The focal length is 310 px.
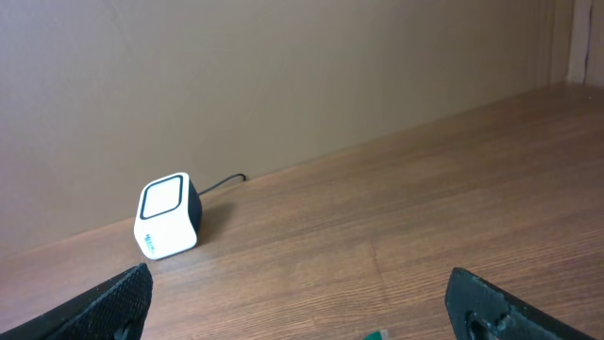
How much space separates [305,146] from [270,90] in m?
0.13

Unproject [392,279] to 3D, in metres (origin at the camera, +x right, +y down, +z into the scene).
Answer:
(0.094, 0.112, 0.310)

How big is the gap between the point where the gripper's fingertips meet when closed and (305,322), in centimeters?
23.3

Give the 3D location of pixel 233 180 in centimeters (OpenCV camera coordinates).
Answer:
(-13.8, 2.5, 64.5)

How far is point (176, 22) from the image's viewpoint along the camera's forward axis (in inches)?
20.12

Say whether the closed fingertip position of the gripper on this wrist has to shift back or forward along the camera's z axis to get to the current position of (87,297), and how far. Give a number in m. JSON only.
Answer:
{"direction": "back", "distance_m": 0.025}

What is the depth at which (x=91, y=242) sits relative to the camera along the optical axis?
0.62 metres

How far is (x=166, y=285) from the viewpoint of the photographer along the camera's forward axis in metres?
0.42

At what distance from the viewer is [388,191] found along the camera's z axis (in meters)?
0.45

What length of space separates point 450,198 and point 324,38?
33.7 centimetres

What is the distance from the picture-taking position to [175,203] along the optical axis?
0.48 m

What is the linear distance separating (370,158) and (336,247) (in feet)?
0.75

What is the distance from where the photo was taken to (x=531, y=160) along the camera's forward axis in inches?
16.04

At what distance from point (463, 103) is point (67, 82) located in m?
0.74

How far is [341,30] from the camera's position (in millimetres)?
529

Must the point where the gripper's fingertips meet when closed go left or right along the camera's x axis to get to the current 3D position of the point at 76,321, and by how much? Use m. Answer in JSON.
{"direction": "left", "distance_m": 0.047}

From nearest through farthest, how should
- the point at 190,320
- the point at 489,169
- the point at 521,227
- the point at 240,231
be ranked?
the point at 521,227 → the point at 190,320 → the point at 489,169 → the point at 240,231

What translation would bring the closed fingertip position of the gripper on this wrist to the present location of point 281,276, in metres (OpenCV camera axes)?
(-0.021, 0.093, 0.268)

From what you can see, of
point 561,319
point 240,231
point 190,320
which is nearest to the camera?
point 561,319

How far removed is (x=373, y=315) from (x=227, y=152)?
432 mm

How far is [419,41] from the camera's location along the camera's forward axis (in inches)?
21.37

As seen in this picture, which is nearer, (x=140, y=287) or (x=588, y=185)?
(x=140, y=287)

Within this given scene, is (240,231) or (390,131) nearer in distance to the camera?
(240,231)

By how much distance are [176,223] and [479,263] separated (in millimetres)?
396

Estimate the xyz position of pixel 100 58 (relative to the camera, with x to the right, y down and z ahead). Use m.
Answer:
(-0.347, -0.193, 0.529)

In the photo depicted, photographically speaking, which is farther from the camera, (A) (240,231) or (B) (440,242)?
(A) (240,231)

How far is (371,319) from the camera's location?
0.28m
